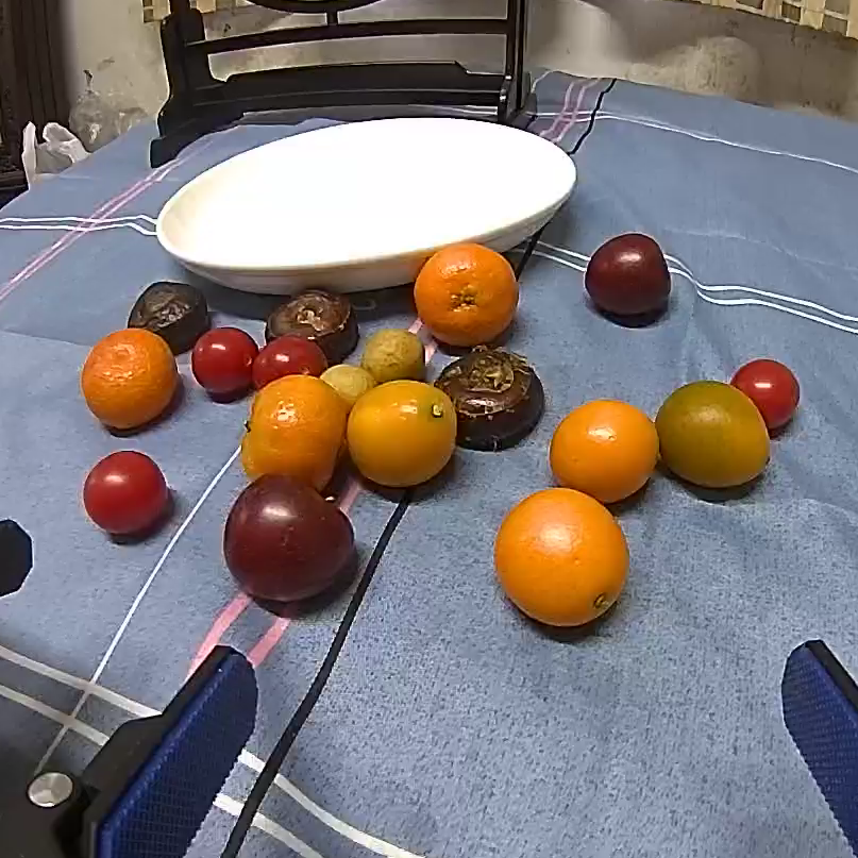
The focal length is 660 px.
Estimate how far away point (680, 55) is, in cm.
100.1
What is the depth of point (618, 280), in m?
0.294
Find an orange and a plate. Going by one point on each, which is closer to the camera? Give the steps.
Orange: pixel (562, 559), depth ≈ 17.3 cm
Plate: pixel (345, 209), depth ≈ 39.2 cm
Compare the depths: 17.3 < 39.2
Closer to the camera: orange
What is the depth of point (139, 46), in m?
1.139
